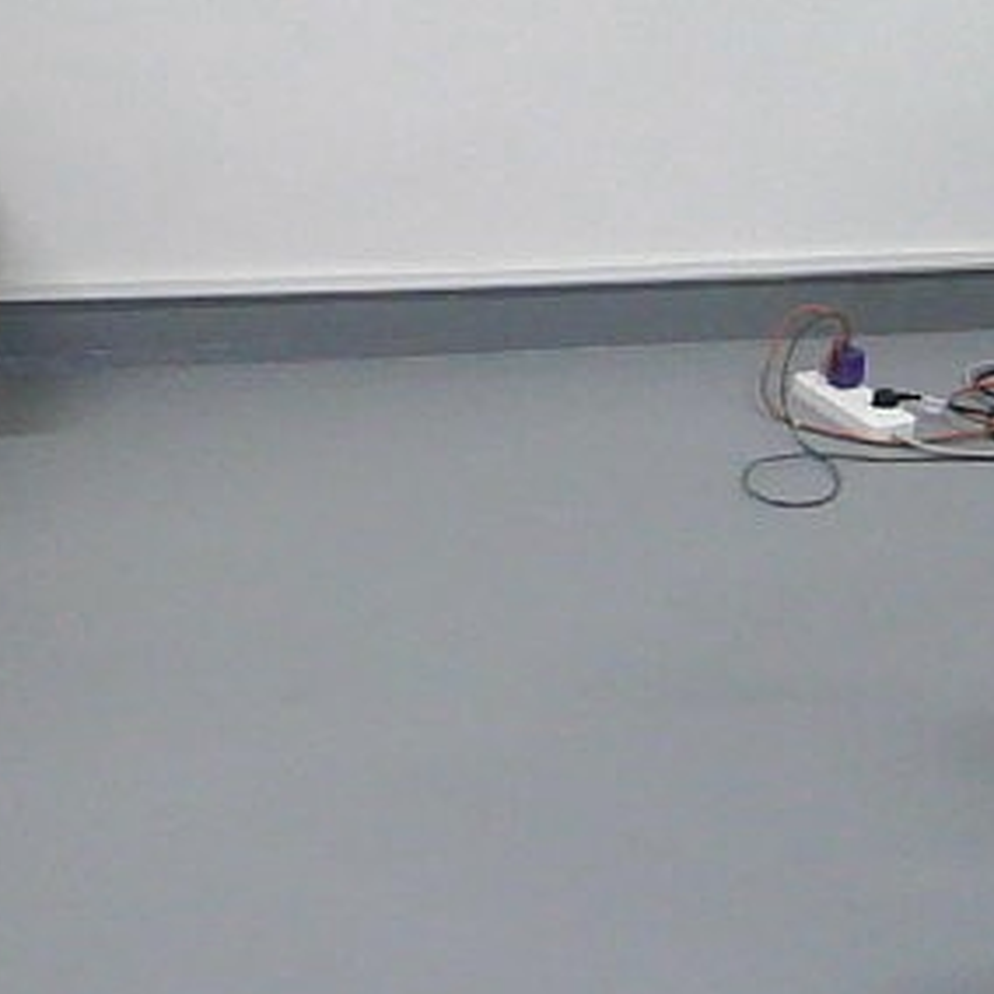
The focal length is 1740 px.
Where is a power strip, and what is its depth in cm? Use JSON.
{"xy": [841, 411], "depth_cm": 251.4}
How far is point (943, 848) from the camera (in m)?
1.681
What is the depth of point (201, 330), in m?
2.663
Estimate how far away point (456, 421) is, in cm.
252.8
